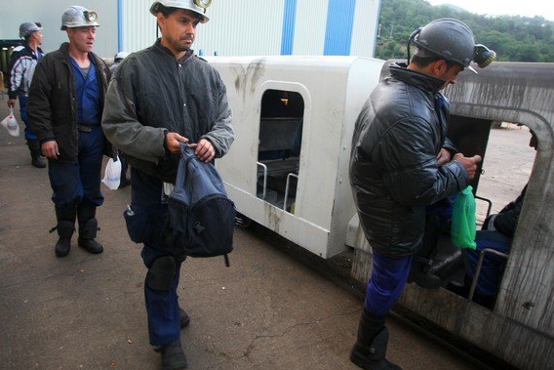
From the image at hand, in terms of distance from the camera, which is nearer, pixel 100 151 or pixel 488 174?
pixel 100 151

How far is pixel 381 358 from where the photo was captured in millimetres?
2463

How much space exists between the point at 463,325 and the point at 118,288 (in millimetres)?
2555

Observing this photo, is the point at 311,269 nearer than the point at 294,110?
Yes

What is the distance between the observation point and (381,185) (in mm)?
2102

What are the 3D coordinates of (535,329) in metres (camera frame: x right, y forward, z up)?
(1.45, 2.22, -0.81)

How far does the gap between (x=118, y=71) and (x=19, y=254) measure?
2456mm

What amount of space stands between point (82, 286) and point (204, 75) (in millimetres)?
2044

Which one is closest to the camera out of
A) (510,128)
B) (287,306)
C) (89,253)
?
(287,306)

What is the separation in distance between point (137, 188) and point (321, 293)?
1875mm

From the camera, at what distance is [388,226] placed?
84.3 inches

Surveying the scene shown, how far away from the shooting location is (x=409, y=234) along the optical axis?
2.16m

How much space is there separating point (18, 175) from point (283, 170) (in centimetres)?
429

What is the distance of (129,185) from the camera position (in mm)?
5981

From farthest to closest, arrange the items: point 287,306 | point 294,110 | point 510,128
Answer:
point 510,128 > point 294,110 > point 287,306

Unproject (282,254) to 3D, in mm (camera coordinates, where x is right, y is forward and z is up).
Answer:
(56, 4114, -720)

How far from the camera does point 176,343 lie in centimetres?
235

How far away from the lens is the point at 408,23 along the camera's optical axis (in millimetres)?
25420

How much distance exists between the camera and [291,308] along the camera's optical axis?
311 centimetres

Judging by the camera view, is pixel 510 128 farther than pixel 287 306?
Yes

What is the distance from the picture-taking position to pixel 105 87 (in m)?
3.45

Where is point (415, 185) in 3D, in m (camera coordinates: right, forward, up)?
(0.68, 1.95, -0.01)

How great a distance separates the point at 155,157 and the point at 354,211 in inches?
75.1
